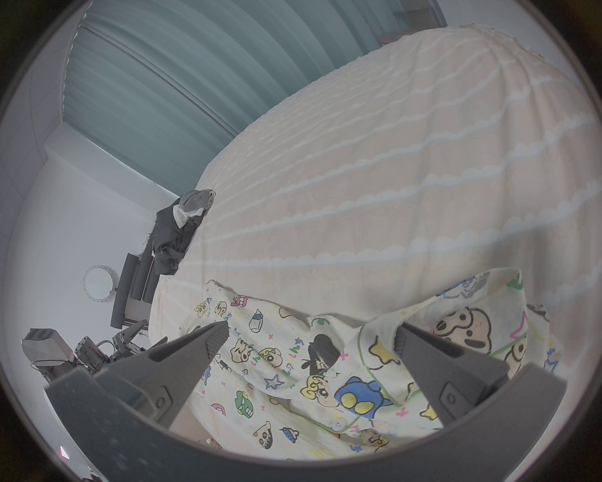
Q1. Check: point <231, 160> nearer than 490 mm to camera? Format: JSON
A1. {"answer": false}

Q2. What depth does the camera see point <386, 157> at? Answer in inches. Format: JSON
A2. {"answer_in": 8.3}

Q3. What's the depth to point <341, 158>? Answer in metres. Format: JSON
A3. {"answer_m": 0.270}

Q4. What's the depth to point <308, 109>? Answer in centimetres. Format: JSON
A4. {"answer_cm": 48.6}

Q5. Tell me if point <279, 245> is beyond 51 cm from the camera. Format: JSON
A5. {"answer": false}

